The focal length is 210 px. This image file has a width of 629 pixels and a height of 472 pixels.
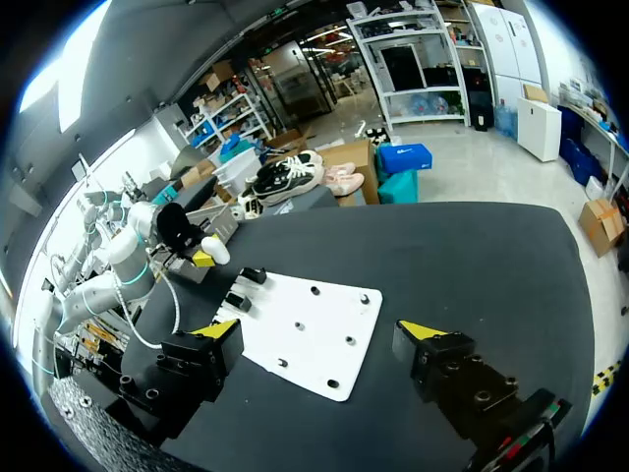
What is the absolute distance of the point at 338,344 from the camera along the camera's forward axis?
247 mm

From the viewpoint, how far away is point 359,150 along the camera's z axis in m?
1.160

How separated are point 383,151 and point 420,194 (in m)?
0.501

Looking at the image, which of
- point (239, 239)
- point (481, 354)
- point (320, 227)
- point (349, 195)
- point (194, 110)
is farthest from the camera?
point (194, 110)

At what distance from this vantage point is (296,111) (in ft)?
13.300

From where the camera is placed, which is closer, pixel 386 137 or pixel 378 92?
pixel 386 137

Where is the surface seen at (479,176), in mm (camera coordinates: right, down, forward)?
(1384, -610, 1323)

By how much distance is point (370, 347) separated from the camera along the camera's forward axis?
23.5 centimetres

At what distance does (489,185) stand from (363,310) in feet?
5.716

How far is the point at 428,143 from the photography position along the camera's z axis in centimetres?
193.5

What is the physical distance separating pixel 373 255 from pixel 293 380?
0.743ft

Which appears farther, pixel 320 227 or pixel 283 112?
pixel 283 112

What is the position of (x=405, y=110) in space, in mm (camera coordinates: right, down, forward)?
(1240, -1958, 2319)

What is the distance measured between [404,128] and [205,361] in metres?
3.186

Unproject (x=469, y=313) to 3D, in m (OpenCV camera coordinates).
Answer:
(0.191, 0.084, 0.203)

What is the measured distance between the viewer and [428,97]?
78.06 inches

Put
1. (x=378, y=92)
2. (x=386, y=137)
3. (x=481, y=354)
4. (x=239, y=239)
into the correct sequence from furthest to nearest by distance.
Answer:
(x=378, y=92)
(x=386, y=137)
(x=239, y=239)
(x=481, y=354)

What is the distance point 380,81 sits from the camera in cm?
207.5

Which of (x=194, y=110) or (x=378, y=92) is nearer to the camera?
(x=378, y=92)

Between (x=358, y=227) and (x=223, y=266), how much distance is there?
342 mm

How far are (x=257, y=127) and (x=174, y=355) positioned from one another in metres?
3.817

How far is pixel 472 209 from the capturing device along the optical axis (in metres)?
0.299

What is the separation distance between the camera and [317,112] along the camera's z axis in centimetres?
412.9
